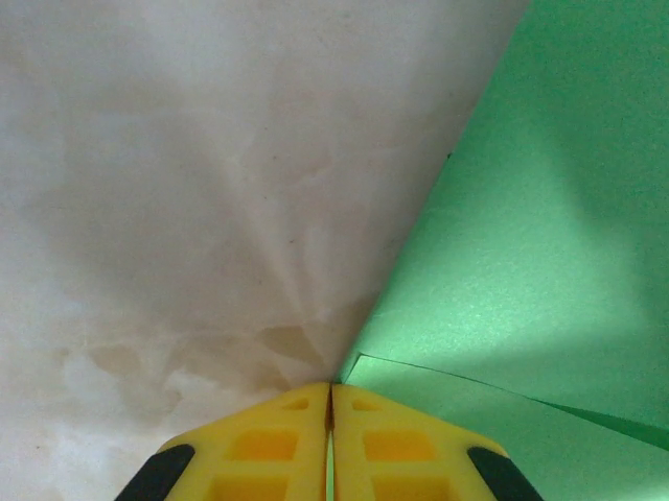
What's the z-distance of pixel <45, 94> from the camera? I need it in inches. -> 2.8
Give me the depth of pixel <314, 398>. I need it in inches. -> 3.2
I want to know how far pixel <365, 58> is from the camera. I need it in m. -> 0.074
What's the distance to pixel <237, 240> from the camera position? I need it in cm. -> 8.2
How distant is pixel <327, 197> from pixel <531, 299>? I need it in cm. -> 4.7
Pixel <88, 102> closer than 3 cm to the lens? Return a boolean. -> False
